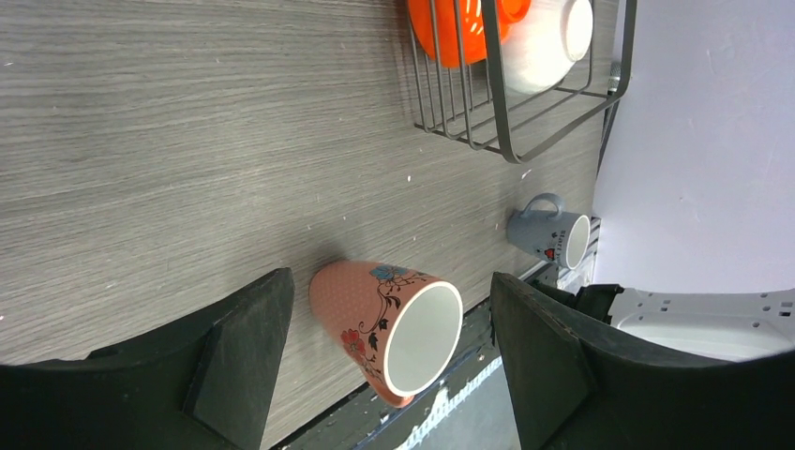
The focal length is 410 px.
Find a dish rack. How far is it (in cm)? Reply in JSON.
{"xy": [498, 112], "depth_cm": 26.4}
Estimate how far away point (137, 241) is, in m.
0.226
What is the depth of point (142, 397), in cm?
6.0
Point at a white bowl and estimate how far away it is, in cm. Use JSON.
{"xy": [547, 42], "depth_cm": 35.7}
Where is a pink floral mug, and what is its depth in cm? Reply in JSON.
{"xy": [387, 309], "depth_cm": 25.1}
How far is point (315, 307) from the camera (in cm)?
31.2
